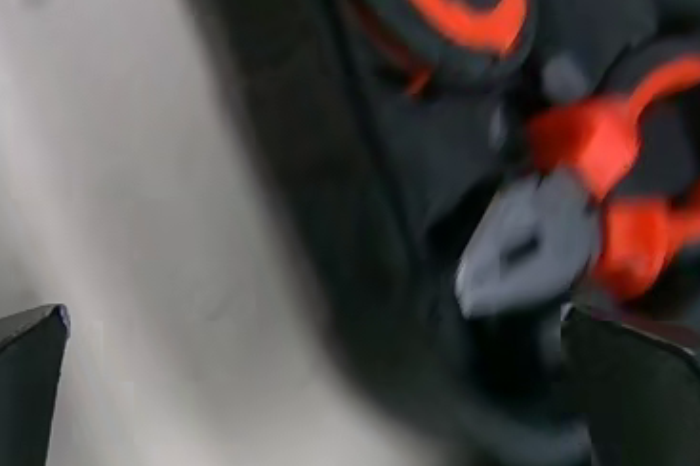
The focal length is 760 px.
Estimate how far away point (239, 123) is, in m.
0.138
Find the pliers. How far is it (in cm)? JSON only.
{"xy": [554, 228], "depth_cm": 14.6}
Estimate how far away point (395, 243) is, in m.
0.127
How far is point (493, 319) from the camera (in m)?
0.135
